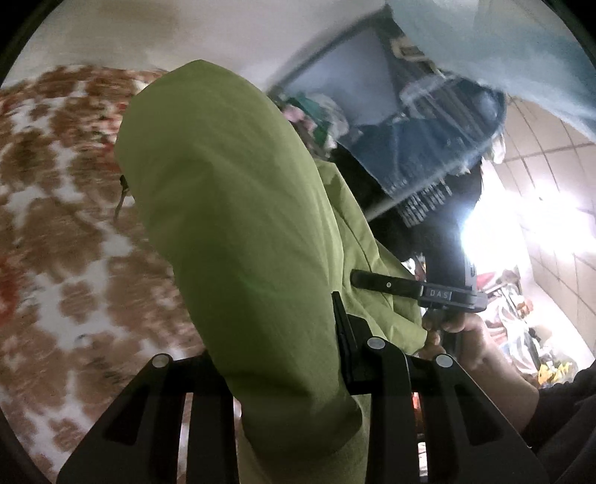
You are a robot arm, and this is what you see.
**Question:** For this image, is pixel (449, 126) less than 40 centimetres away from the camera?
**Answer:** no

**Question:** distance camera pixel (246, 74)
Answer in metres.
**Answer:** Estimated at 0.825 metres.

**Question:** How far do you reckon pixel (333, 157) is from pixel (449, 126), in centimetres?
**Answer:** The distance is about 62.7 centimetres.

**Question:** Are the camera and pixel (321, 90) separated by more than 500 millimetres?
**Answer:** yes

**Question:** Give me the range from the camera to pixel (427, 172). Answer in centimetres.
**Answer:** It's roughly 82.8 centimetres from the lens.

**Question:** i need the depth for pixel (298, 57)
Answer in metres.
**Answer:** About 0.871 metres.

